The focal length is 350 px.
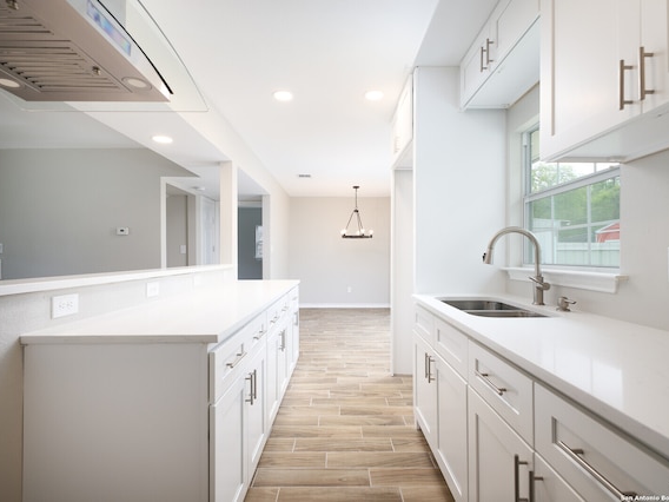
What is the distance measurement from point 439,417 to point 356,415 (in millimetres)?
938

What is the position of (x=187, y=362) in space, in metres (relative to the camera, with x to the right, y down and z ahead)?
(-0.50, 0.38, 1.22)

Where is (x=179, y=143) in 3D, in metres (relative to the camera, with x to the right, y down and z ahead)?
(-1.38, -0.96, 3.15)

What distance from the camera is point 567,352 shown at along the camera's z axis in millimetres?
915

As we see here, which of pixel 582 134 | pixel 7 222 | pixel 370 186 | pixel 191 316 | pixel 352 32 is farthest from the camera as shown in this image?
pixel 370 186

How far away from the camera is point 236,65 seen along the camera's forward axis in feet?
7.89

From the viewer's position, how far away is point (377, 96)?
2.85 m

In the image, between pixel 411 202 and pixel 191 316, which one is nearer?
pixel 191 316

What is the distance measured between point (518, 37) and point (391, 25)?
2.43 ft

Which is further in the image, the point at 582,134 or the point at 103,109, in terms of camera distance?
the point at 103,109

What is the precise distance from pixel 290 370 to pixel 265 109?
2354 millimetres

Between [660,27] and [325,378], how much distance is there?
123 inches

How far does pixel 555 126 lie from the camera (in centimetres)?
125

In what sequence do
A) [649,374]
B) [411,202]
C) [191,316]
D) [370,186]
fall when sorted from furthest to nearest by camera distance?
[370,186]
[411,202]
[191,316]
[649,374]

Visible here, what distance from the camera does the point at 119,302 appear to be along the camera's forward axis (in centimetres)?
178

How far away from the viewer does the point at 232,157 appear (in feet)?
12.2

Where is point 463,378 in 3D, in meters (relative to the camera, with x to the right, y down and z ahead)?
(0.53, 0.52, 1.39)

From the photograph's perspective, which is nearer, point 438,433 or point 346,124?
point 438,433

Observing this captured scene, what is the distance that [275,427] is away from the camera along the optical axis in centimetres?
237

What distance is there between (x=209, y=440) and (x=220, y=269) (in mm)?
2364

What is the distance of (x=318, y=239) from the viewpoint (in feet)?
26.0

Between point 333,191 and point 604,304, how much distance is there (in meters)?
6.20

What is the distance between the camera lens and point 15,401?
3.92ft
